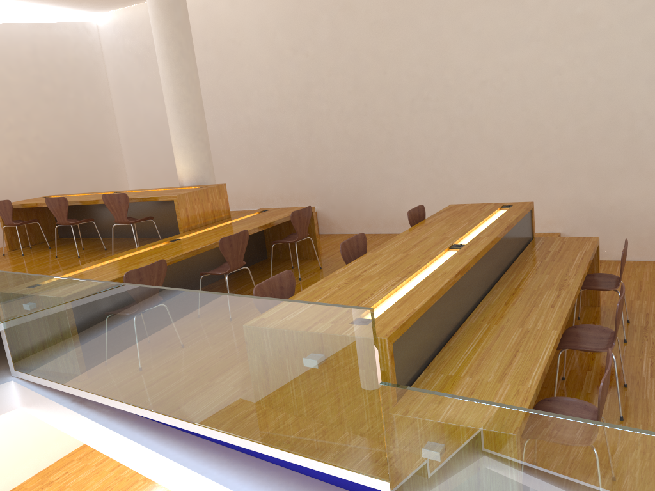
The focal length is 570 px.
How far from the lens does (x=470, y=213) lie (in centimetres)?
485

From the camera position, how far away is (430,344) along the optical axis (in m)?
2.85

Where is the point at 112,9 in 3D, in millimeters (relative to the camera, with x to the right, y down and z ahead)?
(-3335, -3653, 8790)

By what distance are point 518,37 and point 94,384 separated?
17.4ft

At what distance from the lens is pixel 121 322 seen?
10.6 feet

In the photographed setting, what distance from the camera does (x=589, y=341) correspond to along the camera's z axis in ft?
11.1

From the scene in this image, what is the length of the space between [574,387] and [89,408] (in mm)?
3154

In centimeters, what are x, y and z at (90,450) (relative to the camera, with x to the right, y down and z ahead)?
(-363, 314, 868)

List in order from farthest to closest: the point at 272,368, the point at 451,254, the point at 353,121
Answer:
the point at 353,121 > the point at 451,254 > the point at 272,368

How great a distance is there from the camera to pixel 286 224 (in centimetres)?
657

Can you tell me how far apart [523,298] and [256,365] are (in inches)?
70.7

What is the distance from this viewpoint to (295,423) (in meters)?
2.64

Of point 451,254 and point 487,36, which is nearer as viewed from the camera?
point 451,254

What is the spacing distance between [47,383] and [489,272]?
10.3 ft

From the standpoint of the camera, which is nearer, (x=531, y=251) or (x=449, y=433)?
(x=449, y=433)

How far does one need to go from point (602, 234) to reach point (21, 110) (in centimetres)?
773

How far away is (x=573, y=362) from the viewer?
3930mm

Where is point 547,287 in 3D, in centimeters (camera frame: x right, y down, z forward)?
(143, 27, 369)

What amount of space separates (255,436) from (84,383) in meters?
1.47

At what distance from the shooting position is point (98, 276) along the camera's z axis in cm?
419

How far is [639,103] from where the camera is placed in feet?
18.5

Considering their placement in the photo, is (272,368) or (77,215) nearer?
(272,368)

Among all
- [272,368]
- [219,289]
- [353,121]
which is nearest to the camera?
[272,368]
